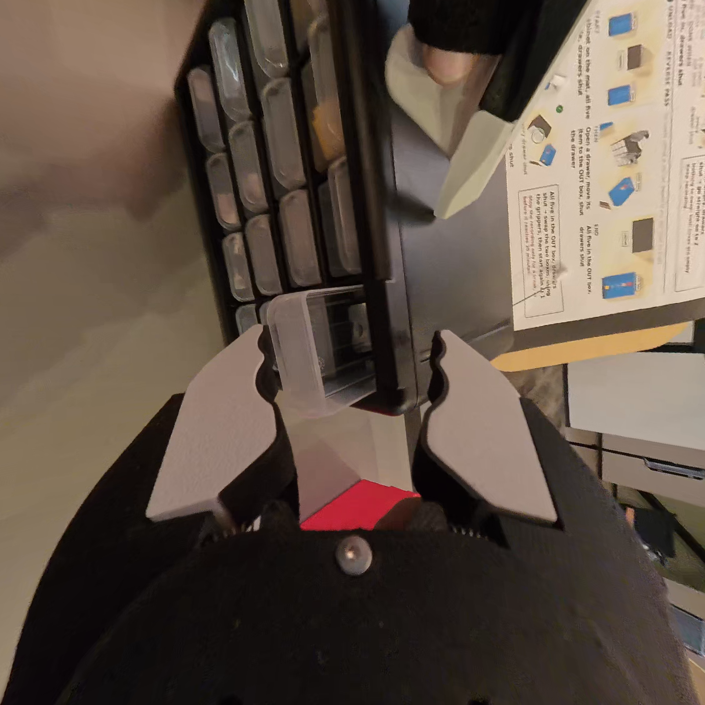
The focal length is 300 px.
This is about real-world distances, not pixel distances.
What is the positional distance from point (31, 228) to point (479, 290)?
310 millimetres

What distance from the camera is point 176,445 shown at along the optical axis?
0.236ft

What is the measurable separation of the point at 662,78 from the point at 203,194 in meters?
0.425

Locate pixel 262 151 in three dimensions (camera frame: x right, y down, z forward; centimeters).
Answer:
(-6.1, -13.6, 20.0)

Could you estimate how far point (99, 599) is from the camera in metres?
0.047

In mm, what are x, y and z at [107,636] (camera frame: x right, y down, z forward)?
(-34, 39, 41)

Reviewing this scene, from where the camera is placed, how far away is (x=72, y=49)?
0.706 ft

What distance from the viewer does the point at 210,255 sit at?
27.5 centimetres

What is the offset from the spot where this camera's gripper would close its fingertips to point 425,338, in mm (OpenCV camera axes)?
(38, 3, 11)

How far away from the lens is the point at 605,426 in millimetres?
3826

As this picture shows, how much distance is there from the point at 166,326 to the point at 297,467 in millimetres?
212

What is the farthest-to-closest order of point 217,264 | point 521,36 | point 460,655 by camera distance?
point 217,264
point 521,36
point 460,655

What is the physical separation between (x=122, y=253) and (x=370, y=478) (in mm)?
401

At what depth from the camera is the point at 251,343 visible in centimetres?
11.0

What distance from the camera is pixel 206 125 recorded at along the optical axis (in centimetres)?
23.1

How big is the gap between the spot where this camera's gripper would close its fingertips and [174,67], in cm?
30.9

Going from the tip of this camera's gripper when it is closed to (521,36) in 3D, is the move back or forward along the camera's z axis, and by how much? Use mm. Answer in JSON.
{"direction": "back", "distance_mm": 55}

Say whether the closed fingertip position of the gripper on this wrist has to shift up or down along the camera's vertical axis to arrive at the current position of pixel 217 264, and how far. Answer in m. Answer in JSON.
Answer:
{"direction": "up", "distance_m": 0.070}

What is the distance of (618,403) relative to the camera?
3639mm

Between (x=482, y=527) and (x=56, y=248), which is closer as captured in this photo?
(x=482, y=527)

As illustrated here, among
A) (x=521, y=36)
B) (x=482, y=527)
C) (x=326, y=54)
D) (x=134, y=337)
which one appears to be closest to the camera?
(x=482, y=527)

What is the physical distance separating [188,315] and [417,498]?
0.322 m

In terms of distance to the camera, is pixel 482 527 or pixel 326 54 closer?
pixel 482 527

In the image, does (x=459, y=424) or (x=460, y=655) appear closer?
(x=460, y=655)

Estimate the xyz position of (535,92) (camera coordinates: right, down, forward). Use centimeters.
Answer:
(5.9, -8.3, 9.5)

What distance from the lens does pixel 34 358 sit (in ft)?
0.676

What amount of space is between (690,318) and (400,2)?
1.322 ft
